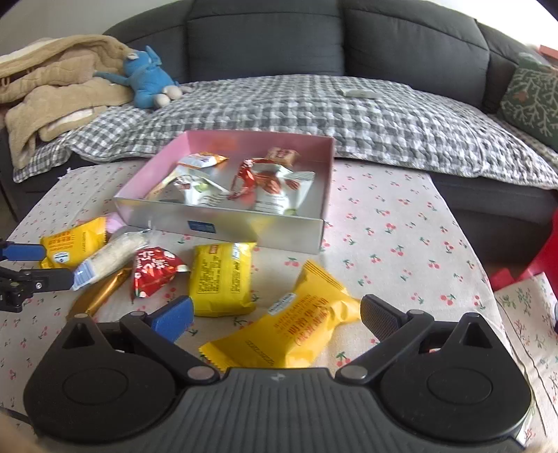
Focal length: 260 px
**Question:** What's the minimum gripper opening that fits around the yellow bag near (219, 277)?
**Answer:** around 2.1 inches

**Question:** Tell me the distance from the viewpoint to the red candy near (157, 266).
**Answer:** around 8.4 inches

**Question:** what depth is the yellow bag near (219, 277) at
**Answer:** around 8.4 inches

